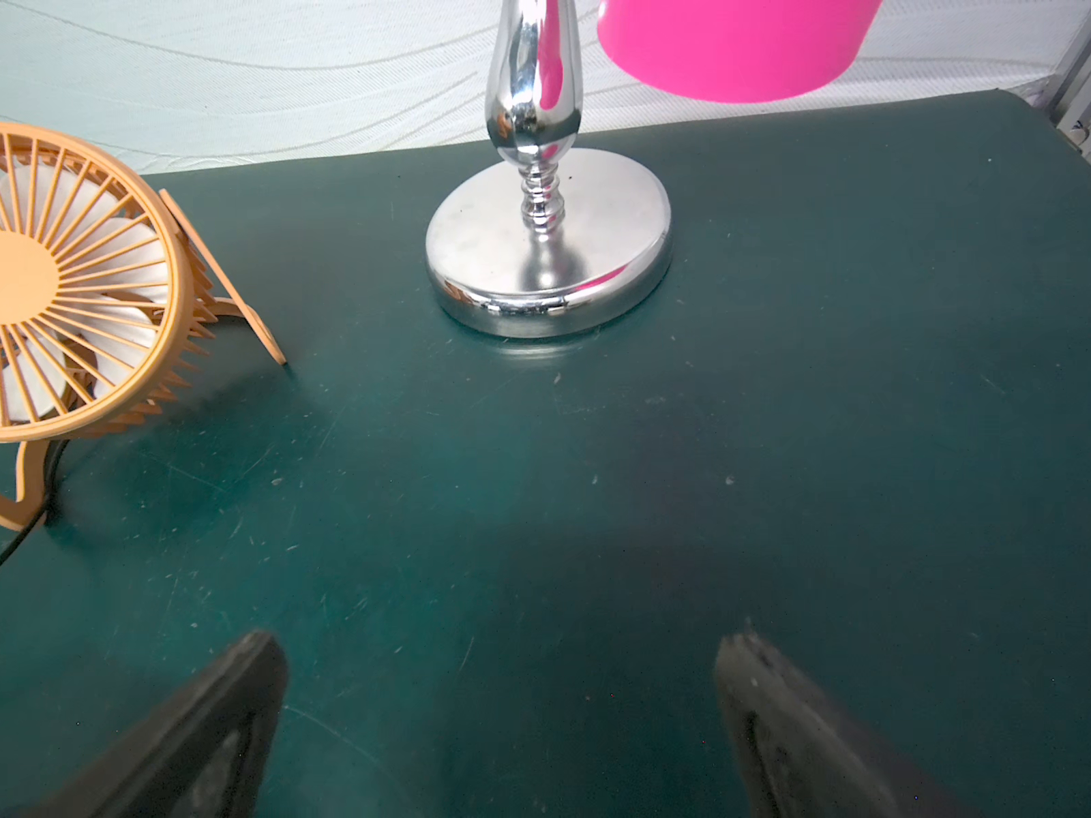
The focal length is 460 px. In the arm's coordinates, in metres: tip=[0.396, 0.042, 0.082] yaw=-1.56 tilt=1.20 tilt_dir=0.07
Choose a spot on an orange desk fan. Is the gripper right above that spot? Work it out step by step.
Orange desk fan: pixel (0, 283)
Where the gripper would land: (523, 725)
Error right in the picture ≈ -0.210 m
Error up in the picture ≈ 0.138 m
Picture right, in the arm's axes = (cos(yaw), sin(yaw)) = (cos(-1.56), sin(-1.56)) = (0.011, -1.000)
Picture up, in the arm's axes = (-sin(yaw), cos(yaw)) = (1.000, 0.011)
Move = error right × picture right + error up × picture up = -0.210 × (0.011, -1.000) + 0.138 × (1.000, 0.011) = (0.136, 0.212) m
New position = tip + move = (0.396, 0.042) + (0.136, 0.212) = (0.532, 0.254) m
Distance to move = √(0.136² + 0.212²) = 0.252 m
Lined up (within 0.02 m)? 0.252 ≥ 0.02, so no
